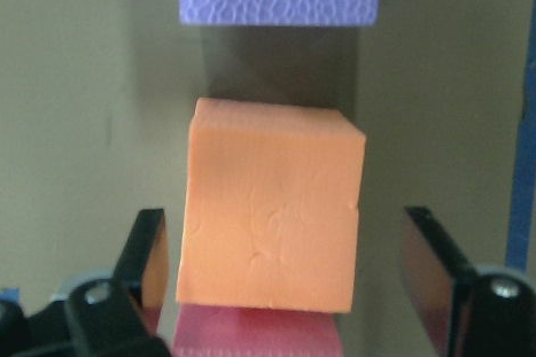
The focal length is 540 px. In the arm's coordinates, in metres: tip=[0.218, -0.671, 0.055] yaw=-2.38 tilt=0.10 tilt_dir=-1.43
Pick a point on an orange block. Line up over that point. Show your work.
Orange block: pixel (270, 207)
Where the gripper would land: (276, 204)
Error right in the picture ≈ -0.002 m
Error up in the picture ≈ -0.001 m
Picture right, in the arm's axes = (cos(yaw), sin(yaw)) = (cos(-2.38), sin(-2.38)) = (-0.724, -0.690)
Picture up, in the arm's axes = (-sin(yaw), cos(yaw)) = (0.690, -0.724)
Move = error right × picture right + error up × picture up = -0.002 × (-0.724, -0.690) + (-0.001) × (0.690, -0.724) = (0.001, 0.002) m
Target = tip + move = (0.218, -0.671) + (0.001, 0.002) = (0.219, -0.669) m
Distance to move = √(0.001² + 0.002²) = 0.002 m
Lined up before moving (within 0.02 m)? 0.002 < 0.02, so yes
